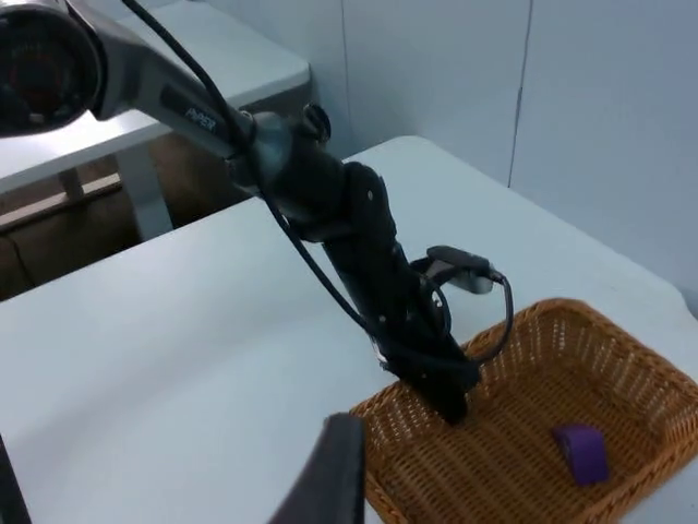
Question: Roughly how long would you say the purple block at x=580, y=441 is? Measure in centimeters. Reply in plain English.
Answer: Measured end to end, the purple block at x=580, y=441 is approximately 5.1 cm.

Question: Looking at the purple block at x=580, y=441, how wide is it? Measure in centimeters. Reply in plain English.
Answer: For the purple block at x=580, y=441, the width is 3.4 cm.

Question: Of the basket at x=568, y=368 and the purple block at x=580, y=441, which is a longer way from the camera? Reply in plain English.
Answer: Between the purple block at x=580, y=441 and the basket at x=568, y=368, the one that lies farther from the camera is the basket.

